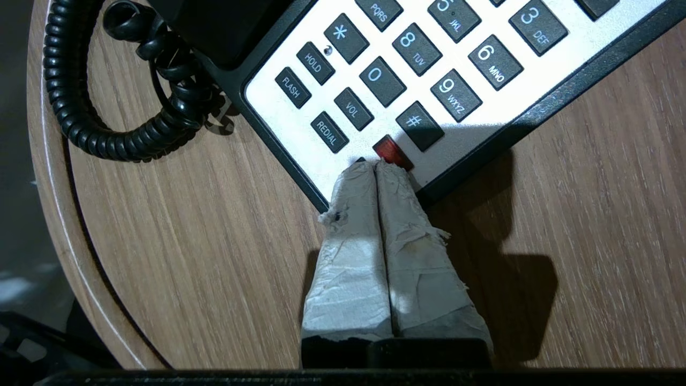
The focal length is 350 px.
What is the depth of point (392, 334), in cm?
7.1
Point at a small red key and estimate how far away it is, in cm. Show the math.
Pixel: (393, 151)
Edges: (379, 140), (403, 168)
Size in pixels = sqrt((403 - 379)^2 + (168 - 140)^2) = 37 px
Physical size: about 1.3 cm
Depth = focal length * physical size / size in pixels = 350 * 1.3 / 37 = 12.3 cm
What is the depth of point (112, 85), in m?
0.19
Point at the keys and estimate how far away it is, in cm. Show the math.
Pixel: (418, 51)
Edges: (402, 33), (431, 66)
Size in pixels = sqrt((431 - 402)^2 + (66 - 33)^2) = 44 px
Physical size: about 1.5 cm
Depth = focal length * physical size / size in pixels = 350 * 1.5 / 44 = 11.9 cm
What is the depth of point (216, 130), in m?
0.17
